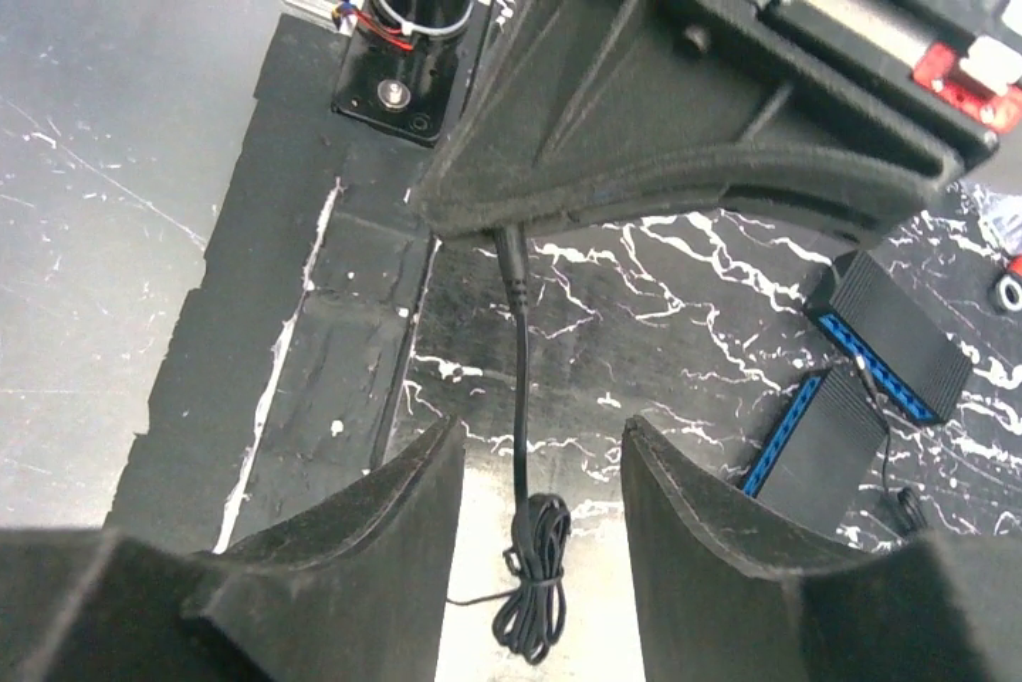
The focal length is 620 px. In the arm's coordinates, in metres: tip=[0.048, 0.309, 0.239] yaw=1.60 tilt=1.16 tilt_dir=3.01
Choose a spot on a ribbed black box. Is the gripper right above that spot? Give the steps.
Ribbed black box: at (863, 311)
Going straight down, the gripper lands at: (397, 472)
Error right in the picture ≈ 0.338 m
Error up in the picture ≈ 0.120 m
Picture right, in the arm's axes = (cos(yaw), sin(yaw)) = (cos(1.60), sin(1.60)) = (-0.029, 1.000)
Picture up, in the arm's axes = (-sin(yaw), cos(yaw)) = (-1.000, -0.029)
Move = error right * picture right + error up * picture up = 0.338 * (-0.029, 1.000) + 0.120 * (-1.000, -0.029) = (-0.130, 0.335) m
Goal = tip + move = (0.048, 0.309) + (-0.130, 0.335) = (-0.082, 0.644) m
Length of the move = sqrt((-0.130)^2 + 0.335^2) = 0.359 m
Lined up (within 0.02 m)? 0.359 >= 0.02, so no
